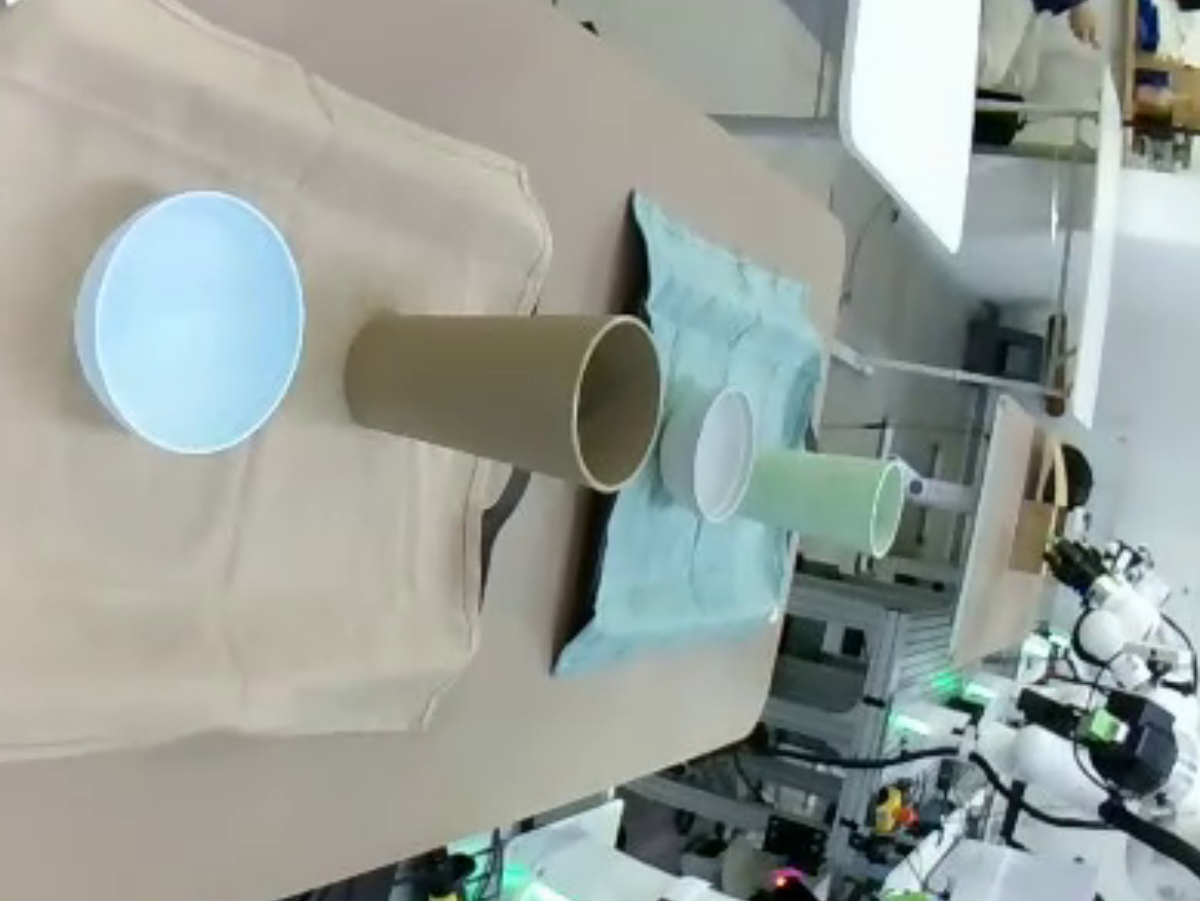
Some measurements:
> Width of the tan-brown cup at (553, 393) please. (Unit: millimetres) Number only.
73
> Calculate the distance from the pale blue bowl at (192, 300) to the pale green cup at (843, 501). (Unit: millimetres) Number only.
650
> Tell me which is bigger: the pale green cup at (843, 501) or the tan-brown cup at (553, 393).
tan-brown cup
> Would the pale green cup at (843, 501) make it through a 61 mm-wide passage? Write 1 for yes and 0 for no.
0
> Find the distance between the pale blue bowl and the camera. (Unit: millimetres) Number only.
463
